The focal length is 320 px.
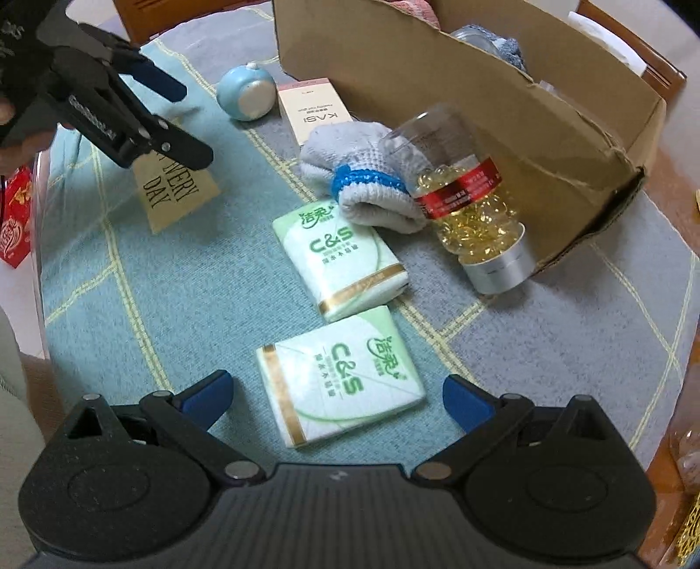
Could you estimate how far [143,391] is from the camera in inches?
5.57

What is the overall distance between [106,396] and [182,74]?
0.326 m

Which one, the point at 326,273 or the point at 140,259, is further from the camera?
the point at 140,259

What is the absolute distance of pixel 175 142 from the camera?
0.492 ft

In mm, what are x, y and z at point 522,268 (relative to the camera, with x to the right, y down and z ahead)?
(91, -16, 142)

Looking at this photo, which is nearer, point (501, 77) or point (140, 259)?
point (501, 77)

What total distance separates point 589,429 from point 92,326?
0.773ft

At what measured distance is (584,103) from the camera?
205mm

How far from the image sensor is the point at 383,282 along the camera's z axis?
14.6 centimetres

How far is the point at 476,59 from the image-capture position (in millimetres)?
107

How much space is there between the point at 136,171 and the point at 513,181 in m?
0.254

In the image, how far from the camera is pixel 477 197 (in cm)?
13.1

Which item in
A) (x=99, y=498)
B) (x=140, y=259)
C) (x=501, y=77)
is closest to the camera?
(x=99, y=498)

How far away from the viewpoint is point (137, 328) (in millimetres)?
155

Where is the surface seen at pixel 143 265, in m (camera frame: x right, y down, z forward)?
(-0.117, -0.021, 0.170)

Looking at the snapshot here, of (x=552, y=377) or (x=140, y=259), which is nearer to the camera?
(x=552, y=377)

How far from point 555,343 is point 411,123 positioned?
139 millimetres

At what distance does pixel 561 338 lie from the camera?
153 mm

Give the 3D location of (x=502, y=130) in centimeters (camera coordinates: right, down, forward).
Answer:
(7.7, -7.9, 12.3)

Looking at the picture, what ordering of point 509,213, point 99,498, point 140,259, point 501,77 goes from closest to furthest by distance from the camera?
point 99,498 → point 501,77 → point 509,213 → point 140,259

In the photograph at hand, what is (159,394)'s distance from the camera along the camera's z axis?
0.284 feet

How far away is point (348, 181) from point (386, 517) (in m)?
0.131

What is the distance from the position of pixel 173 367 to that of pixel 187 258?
63mm
